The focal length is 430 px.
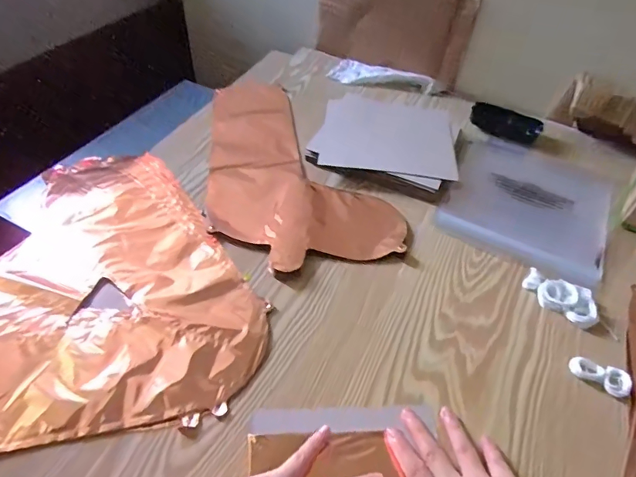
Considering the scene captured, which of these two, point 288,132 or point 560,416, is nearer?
point 560,416

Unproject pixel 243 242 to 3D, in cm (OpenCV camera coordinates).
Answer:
(-9.0, 0.4, 51.9)

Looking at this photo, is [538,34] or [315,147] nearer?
[315,147]

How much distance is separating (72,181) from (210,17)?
2.401 ft

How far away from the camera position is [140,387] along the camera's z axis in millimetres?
400

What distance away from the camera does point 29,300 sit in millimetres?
459

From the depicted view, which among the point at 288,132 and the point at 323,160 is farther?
the point at 288,132

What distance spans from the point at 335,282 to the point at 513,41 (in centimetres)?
55.4

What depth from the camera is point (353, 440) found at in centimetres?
38.7

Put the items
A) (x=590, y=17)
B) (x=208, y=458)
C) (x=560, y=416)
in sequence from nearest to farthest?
(x=208, y=458)
(x=560, y=416)
(x=590, y=17)

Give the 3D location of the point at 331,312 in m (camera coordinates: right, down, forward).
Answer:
(0.014, 0.079, 0.473)

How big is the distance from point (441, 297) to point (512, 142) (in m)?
0.34

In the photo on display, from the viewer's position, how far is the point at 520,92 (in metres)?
0.78

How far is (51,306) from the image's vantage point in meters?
0.45

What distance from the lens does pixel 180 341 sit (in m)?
0.43

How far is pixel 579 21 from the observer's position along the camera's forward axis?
0.69 m

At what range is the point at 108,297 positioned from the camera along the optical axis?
18.16 inches

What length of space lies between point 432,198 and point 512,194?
11.8 centimetres

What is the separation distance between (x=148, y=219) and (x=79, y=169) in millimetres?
171

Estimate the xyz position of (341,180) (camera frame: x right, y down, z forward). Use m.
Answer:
(0.033, -0.083, 0.619)

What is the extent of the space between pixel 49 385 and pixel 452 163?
553 mm

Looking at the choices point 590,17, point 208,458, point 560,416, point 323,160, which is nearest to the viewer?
point 208,458

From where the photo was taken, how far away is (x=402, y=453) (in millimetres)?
374
